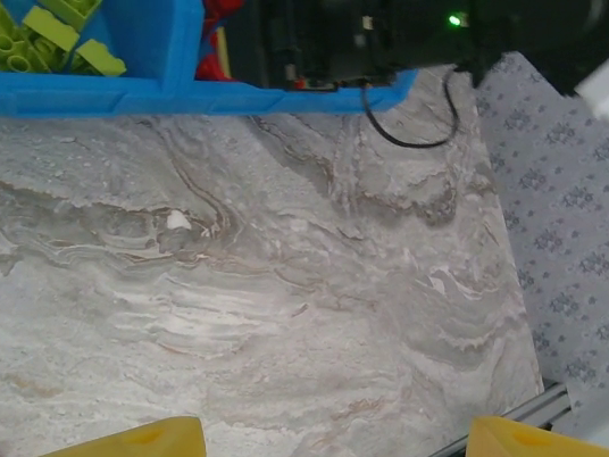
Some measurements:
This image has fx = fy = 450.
Is it more than 20 centimeters in a straight line from the gripper's fingertips to the lime green lego seen at (52, 39)?
Answer: yes
Looking at the picture, are the fingertips to the right or to the left of the lime green brick seen at (92, 59)?
Answer: right
which vertical way in the frame should the gripper move to line up with the lime green brick seen at (92, 59)?
Answer: up
Along the gripper's pointing axis, does a displacement of 10 centimeters leave the fingertips short of the plane level with the lime green brick seen at (92, 59)?
Answer: yes
